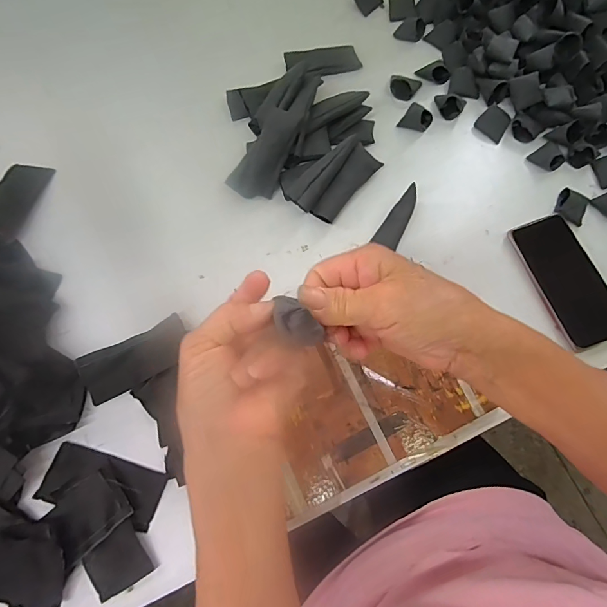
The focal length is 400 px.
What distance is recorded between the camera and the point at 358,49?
0.58 m

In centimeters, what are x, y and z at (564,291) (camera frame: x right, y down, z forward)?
(30.5, -1.4, 44.1)

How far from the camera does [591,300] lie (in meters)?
0.44

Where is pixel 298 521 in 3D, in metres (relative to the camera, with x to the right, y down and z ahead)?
(-0.003, 0.210, 0.387)

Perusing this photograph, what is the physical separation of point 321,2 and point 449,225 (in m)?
0.42

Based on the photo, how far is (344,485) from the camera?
1.291 ft

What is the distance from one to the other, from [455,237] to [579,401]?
30.2cm

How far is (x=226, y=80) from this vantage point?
0.58 m

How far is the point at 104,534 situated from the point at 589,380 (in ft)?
1.44

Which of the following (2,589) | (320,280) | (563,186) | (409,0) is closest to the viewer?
(320,280)

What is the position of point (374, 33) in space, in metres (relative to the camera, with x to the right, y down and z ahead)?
(0.109, -0.406, 0.590)

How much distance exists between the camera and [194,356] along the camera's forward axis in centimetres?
22.4

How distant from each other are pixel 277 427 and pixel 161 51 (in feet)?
2.08

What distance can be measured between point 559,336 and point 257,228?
1.240 feet

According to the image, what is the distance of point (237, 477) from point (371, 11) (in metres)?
0.68

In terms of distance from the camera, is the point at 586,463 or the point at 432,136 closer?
the point at 586,463

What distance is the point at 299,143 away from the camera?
1.615 feet

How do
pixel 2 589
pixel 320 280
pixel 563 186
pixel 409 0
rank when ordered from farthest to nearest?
pixel 409 0
pixel 563 186
pixel 2 589
pixel 320 280

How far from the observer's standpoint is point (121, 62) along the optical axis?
624mm

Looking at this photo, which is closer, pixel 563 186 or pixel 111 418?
pixel 111 418

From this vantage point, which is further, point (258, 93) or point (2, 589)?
point (258, 93)

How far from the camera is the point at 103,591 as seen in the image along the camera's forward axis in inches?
15.30

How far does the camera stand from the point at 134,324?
1.534 ft
